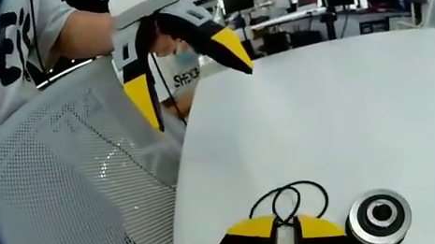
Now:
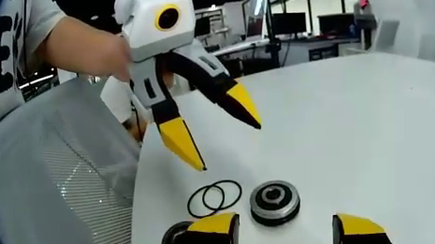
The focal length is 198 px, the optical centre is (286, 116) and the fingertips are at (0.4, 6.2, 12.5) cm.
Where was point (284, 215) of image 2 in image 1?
[392, 243]
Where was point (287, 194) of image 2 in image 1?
[400, 214]
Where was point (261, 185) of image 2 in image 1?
[366, 196]
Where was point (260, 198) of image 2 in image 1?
[364, 216]
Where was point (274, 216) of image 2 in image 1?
out of view
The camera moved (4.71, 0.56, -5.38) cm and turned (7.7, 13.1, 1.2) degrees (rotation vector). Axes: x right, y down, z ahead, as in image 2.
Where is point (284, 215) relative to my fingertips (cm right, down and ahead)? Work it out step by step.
Match in image 1: (392, 243)
Lens distortion: too large to triangulate
Depth: about 14.1 cm
Right of the camera: about -0.1 cm
Down from the camera: about 7.8 cm
Offset = (right, down, depth) - fingertips = (-0.1, 7.8, 14.1) - (0.4, 6.2, 12.5) = (-0.5, 1.6, 1.6) cm
Would the fingertips close on that exact spot? no
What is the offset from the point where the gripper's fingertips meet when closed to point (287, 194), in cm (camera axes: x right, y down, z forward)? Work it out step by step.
Match in image 1: (400, 214)
Lens distortion: too large to triangulate
Depth: about 15.8 cm
Right of the camera: about 0.1 cm
Down from the camera: about 6.7 cm
Offset = (right, down, depth) - fingertips = (0.1, 6.7, 15.8) - (0.4, 6.2, 12.5) = (-0.3, 0.5, 3.3) cm
Would the fingertips close on that exact spot? no
